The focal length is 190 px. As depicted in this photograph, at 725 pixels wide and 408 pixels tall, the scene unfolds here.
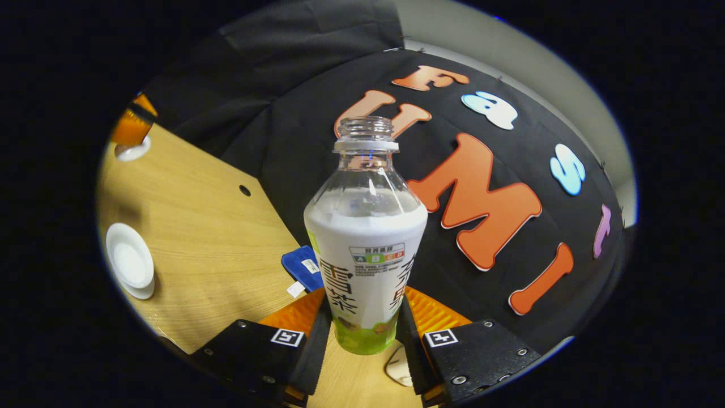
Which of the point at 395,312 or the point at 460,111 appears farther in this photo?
the point at 460,111

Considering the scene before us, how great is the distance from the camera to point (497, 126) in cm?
41.9

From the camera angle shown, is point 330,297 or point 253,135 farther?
point 253,135

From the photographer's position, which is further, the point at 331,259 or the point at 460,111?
the point at 460,111

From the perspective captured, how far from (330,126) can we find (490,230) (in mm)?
578

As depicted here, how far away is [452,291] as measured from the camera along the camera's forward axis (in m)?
0.382

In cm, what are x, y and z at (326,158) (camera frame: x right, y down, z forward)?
(-11.5, -17.4, 53.8)

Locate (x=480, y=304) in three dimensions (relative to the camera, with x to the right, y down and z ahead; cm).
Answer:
(30.9, 28.8, 34.3)

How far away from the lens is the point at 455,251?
40.4 cm

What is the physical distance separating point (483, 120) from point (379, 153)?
613 millimetres

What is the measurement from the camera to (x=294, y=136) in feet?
1.717

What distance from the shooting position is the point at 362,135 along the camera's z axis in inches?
2.89

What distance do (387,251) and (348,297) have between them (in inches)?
1.52

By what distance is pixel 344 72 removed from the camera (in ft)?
1.538

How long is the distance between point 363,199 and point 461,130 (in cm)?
54.8

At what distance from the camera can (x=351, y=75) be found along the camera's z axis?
0.475 metres

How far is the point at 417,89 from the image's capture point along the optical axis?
47.8 cm
